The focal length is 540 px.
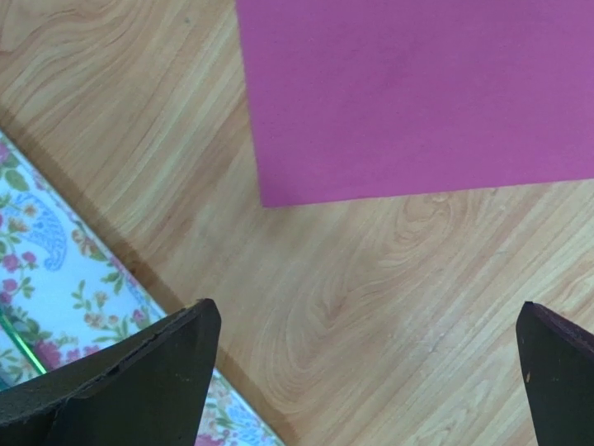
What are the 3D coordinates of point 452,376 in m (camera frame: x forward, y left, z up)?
(0.279, -0.085, -0.083)

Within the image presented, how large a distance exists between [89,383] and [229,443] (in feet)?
0.749

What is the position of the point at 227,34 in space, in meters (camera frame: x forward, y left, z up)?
(0.262, 0.031, 0.088)

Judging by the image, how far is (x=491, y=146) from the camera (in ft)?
0.837

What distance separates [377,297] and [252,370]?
0.259 feet

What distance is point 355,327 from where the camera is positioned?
28.0 centimetres

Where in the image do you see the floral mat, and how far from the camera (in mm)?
(82, 281), 290 mm

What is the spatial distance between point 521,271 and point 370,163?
9.7cm

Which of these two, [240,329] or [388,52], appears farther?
[240,329]

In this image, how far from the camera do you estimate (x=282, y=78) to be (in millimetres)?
262

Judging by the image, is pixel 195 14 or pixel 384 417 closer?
pixel 195 14

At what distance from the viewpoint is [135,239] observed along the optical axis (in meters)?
0.285

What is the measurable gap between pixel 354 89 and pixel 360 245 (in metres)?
0.077

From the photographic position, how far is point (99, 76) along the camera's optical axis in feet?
0.895

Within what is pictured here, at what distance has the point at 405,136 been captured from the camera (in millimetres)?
259

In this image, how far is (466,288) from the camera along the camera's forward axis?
27.0cm

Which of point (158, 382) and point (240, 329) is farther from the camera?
point (240, 329)

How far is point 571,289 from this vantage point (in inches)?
10.36
